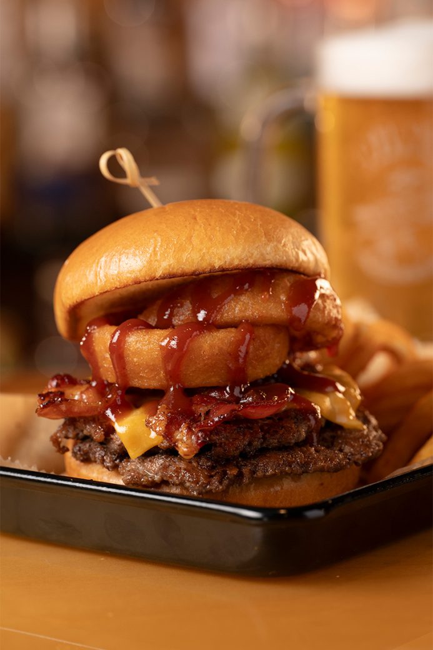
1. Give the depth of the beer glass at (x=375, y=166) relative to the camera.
79.3 cm
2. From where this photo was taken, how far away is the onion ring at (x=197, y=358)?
50.6 cm
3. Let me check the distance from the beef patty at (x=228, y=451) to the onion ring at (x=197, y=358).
3.6 cm
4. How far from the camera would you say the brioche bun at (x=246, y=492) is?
50.0 cm
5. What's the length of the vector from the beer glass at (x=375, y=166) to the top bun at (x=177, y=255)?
31.4 cm
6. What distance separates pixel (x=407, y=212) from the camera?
79.8 cm
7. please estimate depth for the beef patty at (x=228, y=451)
49.6 cm
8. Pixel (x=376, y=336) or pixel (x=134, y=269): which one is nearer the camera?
pixel (x=134, y=269)
